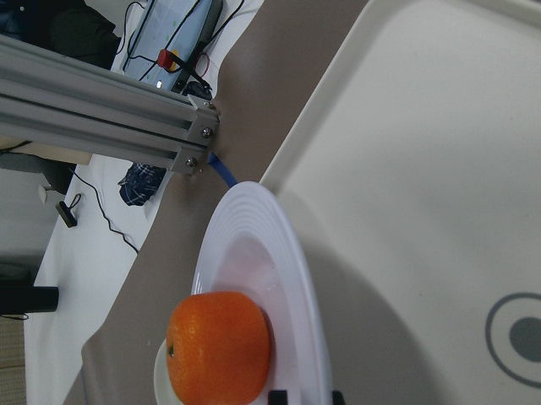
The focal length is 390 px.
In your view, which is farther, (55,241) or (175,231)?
(55,241)

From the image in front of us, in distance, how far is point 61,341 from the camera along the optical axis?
1003 millimetres

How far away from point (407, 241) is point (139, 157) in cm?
24.3

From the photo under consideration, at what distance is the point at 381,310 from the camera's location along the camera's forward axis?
0.675 ft

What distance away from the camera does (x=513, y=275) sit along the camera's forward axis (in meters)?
0.162

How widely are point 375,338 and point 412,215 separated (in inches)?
2.67

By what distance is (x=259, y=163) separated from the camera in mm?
304

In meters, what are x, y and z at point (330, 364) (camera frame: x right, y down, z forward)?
(0.034, 0.095, 0.226)

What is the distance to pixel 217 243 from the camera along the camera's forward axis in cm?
25.3

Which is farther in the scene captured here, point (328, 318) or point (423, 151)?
point (328, 318)

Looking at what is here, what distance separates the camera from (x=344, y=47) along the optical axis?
0.238 metres

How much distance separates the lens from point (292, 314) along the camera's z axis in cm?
14.4

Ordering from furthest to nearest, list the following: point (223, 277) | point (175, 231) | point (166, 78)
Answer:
1. point (166, 78)
2. point (175, 231)
3. point (223, 277)

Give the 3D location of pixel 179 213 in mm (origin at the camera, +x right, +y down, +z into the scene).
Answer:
(-92, 12, 390)

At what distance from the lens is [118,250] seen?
31.22 inches

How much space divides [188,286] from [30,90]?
20.1cm

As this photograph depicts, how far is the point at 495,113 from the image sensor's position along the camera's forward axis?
0.577 ft

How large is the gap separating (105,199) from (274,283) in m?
0.792

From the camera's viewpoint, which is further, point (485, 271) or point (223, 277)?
point (223, 277)

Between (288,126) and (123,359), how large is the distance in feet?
1.101

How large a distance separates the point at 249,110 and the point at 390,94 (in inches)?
5.24

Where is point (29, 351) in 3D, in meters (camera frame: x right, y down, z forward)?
(-0.789, 0.490, 1.267)

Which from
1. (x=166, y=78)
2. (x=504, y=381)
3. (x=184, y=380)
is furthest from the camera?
(x=166, y=78)
